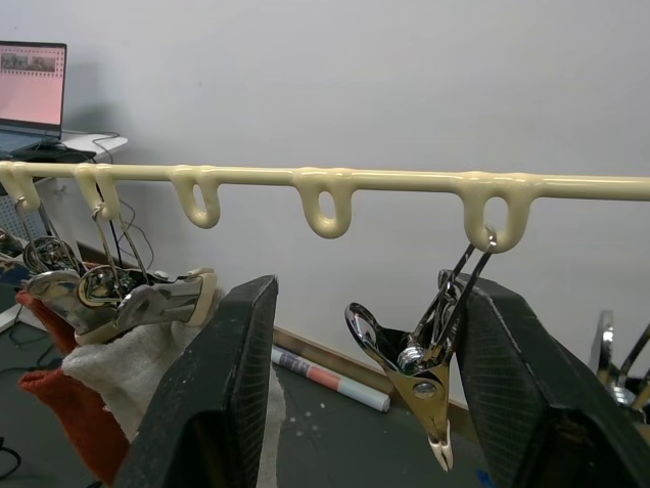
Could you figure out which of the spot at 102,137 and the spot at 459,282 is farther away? That would be the spot at 102,137.
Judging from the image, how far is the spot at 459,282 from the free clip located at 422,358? approx 0.021 metres
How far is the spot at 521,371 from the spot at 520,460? It comes to 0.015 metres.
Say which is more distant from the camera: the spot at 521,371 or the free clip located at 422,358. Farther: the free clip located at 422,358
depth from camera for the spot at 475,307 It's 0.084 metres away.
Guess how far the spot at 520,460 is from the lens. Somewhere near 0.066 metres.
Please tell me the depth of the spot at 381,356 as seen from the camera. I'd say 0.099 metres.
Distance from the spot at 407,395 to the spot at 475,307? About 0.032 metres, straight-line.
